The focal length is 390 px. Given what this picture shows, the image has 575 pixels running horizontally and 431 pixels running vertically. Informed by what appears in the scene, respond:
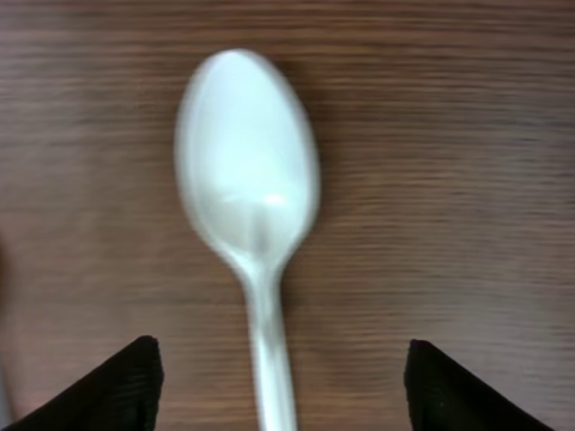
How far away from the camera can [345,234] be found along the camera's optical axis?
0.418 feet

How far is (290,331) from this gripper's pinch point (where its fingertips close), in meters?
0.043

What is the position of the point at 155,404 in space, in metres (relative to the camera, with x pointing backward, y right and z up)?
(-0.092, -0.031, -0.045)

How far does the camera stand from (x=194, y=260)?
13.0 cm

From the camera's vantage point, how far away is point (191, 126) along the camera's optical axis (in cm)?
10.4

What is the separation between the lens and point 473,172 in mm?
122

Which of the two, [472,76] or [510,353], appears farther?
[510,353]

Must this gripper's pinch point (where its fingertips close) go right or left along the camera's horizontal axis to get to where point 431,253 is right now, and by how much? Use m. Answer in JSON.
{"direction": "right", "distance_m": 0.049}

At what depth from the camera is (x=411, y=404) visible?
9.1 cm

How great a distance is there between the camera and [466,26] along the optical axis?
11.1cm

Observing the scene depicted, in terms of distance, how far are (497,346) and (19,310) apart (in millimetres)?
170

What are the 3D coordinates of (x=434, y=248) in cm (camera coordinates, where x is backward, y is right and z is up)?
(-12.9, 4.9, -1.1)

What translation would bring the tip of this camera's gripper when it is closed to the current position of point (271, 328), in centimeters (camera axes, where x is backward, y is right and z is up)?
(-4.1, -0.4, -0.5)

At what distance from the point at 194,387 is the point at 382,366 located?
0.070 meters

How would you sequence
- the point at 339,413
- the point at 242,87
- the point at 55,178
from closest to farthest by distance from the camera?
the point at 242,87 < the point at 55,178 < the point at 339,413

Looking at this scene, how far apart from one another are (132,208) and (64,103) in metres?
0.037

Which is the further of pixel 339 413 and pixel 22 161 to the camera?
pixel 339 413

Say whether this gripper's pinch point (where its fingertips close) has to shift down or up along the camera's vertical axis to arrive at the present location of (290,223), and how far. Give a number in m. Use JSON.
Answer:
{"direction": "up", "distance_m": 0.032}

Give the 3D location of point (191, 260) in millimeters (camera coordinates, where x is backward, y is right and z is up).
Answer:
(-130, -32, -15)

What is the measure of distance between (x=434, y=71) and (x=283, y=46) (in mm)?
45

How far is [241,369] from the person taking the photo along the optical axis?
14.1 cm

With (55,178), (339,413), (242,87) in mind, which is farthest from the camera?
(339,413)

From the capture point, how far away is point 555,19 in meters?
0.110

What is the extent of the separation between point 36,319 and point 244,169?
0.095m

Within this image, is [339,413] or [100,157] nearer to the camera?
[100,157]

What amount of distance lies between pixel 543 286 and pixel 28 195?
17.4 cm

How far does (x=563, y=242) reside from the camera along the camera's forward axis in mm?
129
